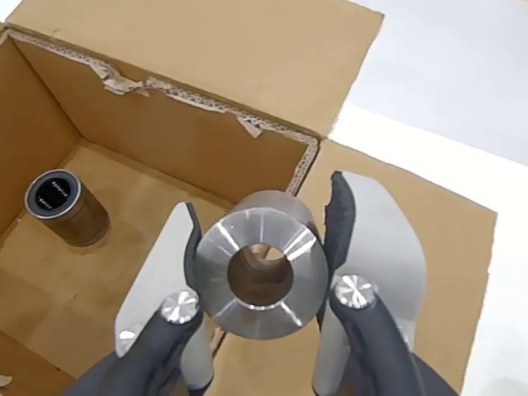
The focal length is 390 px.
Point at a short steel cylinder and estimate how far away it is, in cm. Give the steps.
Pixel: (57, 197)
Opposite edges: (34, 180), (103, 234)
Apparent span = √((103 − 34)² + (234 − 180)²) = 88 px
Real span ≈ 8.1 cm
Distance = focal length × real span / apparent span = 390 × 8.1 / 88 = 35.9 cm
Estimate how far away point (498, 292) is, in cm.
37.1
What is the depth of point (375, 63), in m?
1.40
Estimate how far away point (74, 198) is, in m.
0.35
